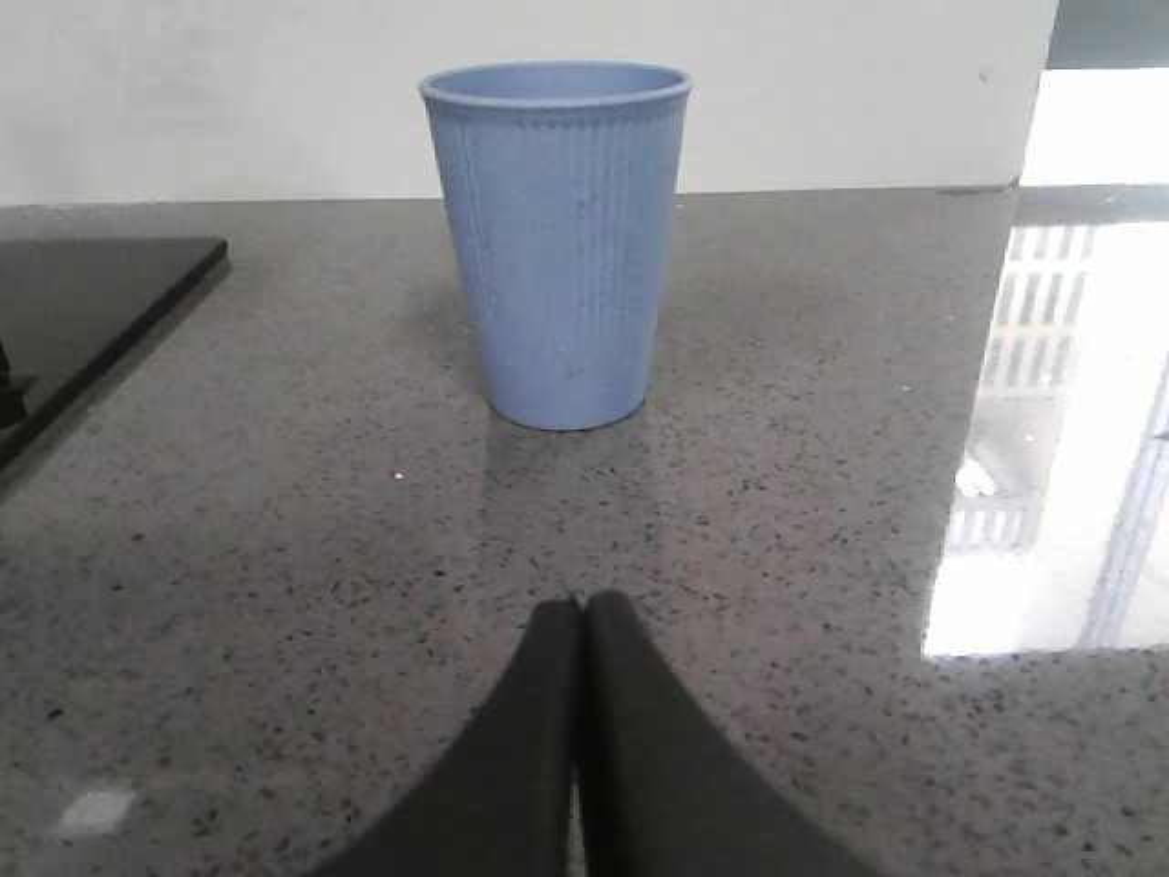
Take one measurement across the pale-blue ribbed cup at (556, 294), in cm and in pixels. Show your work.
Physical size ≈ 12.3 cm
Edges: (556, 63), (556, 430)
Size in pixels = 430 − 63 = 367 px
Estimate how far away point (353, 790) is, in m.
0.18
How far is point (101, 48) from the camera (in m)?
0.51
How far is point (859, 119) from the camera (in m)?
0.55
